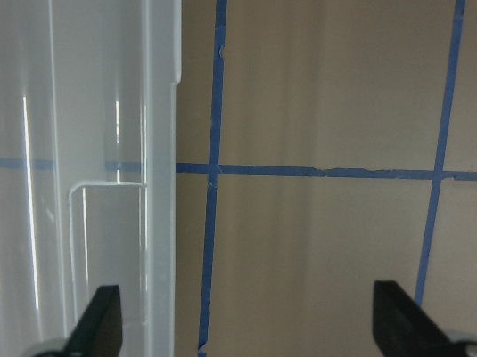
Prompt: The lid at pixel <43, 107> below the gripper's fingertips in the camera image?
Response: no

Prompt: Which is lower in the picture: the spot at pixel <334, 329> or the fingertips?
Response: the spot at pixel <334, 329>

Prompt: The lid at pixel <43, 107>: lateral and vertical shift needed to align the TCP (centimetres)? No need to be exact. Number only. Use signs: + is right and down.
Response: -17, -7

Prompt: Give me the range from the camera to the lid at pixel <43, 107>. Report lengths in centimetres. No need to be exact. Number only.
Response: 39

